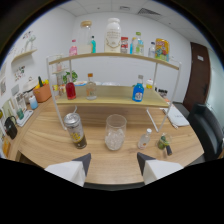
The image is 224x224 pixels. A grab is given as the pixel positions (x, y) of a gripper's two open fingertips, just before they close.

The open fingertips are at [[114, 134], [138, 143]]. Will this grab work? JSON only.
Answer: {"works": false, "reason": "finger_hits_object"}

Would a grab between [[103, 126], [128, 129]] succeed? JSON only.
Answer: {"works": true}

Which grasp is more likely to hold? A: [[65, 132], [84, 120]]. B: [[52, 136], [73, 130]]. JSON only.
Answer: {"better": "A", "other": "finger_hits_object"}

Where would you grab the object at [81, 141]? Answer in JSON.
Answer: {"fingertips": [[63, 127], [83, 121]]}

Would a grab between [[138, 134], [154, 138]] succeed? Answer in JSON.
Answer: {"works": true}

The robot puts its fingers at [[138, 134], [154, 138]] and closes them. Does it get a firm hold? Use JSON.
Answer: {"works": true}

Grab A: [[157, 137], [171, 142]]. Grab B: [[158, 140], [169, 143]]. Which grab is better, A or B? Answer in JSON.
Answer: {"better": "A", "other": "too_narrow"}

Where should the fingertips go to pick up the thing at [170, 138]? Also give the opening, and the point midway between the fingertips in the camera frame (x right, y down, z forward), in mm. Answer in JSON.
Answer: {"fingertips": [[156, 142], [170, 146]], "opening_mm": 76, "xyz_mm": [223, 138, 312]}

